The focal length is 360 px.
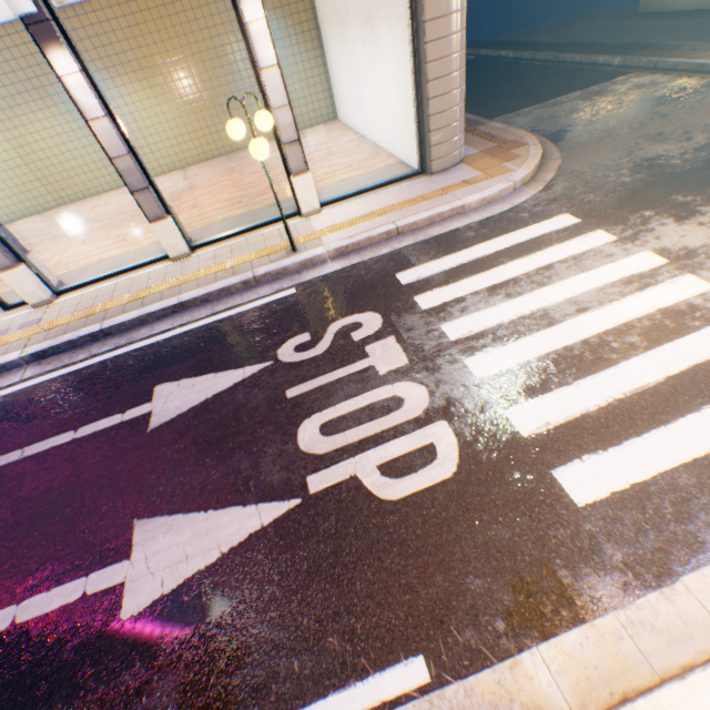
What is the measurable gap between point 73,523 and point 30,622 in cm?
88

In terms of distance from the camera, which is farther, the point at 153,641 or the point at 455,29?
the point at 455,29

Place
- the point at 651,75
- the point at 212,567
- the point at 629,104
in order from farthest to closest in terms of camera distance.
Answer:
the point at 651,75
the point at 629,104
the point at 212,567

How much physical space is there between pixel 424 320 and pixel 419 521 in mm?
2702

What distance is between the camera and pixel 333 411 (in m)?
4.17

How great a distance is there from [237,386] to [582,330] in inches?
173

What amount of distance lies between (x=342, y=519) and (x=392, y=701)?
1260mm

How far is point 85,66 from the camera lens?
5395 mm

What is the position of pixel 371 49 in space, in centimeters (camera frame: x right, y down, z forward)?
(37, -709, 823)

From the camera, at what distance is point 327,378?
4543mm

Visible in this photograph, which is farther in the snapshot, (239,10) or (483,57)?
(483,57)

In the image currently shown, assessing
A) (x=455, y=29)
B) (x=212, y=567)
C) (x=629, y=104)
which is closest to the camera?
(x=212, y=567)

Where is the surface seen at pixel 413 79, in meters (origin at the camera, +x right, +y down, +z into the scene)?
(1.11, -5.28, 6.79)

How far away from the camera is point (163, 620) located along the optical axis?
2996 mm

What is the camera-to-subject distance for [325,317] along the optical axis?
5.43 m

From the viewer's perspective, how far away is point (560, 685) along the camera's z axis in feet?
7.45

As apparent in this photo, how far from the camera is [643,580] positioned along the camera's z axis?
8.38 feet

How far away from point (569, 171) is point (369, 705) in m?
8.79

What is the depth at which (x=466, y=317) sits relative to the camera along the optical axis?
189 inches

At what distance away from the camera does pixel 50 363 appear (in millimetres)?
6051

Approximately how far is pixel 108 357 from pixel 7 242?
321 cm

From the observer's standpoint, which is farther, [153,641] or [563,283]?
[563,283]

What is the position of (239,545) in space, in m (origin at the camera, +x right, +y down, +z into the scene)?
(-1.08, 1.77, 3.31)
